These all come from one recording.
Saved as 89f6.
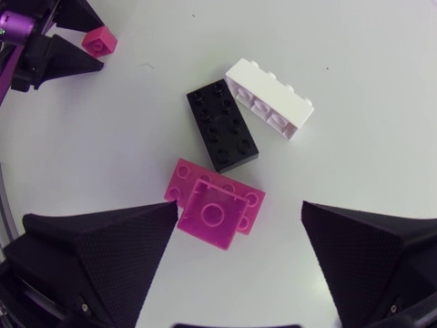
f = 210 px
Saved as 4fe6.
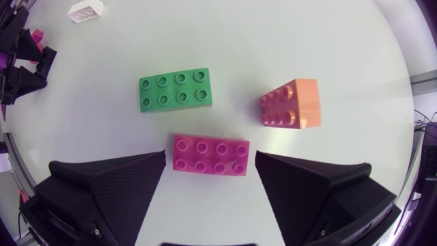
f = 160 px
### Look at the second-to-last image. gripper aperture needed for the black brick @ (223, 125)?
roughly 31 mm

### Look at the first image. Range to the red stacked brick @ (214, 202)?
roughly 112 mm

